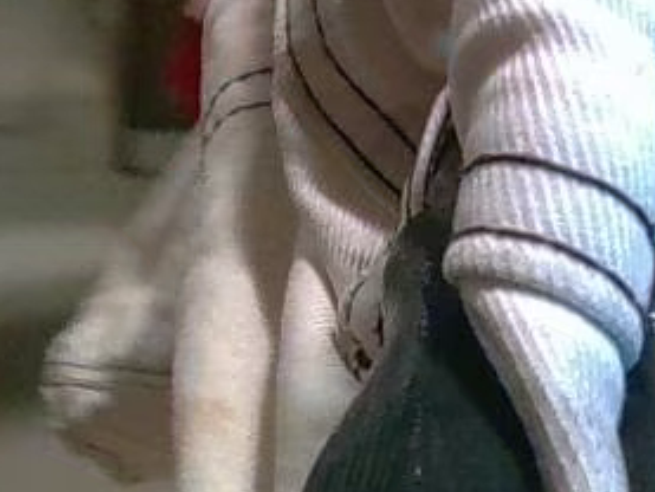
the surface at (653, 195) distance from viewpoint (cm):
7
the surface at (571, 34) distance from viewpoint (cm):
7
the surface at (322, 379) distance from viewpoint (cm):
12
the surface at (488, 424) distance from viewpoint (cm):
6
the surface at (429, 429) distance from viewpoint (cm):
6
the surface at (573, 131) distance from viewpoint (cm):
6
